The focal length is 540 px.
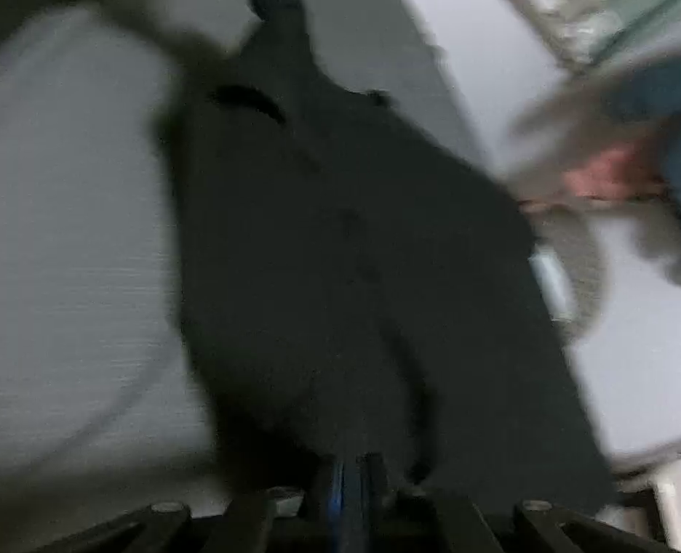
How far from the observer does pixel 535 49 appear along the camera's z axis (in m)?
1.175

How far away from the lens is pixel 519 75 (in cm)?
126.2

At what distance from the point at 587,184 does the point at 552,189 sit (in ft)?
0.886

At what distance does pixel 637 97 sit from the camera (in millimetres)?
970

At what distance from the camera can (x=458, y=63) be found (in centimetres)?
119.9

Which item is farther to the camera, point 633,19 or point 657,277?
point 657,277

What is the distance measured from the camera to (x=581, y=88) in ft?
4.350

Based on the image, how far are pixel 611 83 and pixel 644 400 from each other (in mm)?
902

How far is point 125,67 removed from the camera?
0.892 feet

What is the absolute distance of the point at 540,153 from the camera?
1.541m

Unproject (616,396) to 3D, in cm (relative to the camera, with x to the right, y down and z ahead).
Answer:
(81.7, 33.8, 142.3)

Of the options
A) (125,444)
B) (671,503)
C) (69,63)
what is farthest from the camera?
(671,503)

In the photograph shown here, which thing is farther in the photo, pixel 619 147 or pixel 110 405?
pixel 619 147

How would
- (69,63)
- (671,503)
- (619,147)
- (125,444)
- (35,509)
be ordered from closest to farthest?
(35,509)
(125,444)
(69,63)
(671,503)
(619,147)

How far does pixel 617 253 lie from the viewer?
1454 millimetres

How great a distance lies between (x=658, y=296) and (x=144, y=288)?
4.970ft

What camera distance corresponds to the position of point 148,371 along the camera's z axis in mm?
210

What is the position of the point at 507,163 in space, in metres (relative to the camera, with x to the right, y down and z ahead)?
(0.513, -0.361, 1.604)

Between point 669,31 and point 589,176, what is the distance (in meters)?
0.454

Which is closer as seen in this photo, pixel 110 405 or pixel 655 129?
pixel 110 405

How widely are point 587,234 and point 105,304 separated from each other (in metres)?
1.558

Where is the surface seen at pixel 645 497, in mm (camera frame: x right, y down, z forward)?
(606, 422, 881)

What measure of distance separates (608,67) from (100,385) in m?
1.372
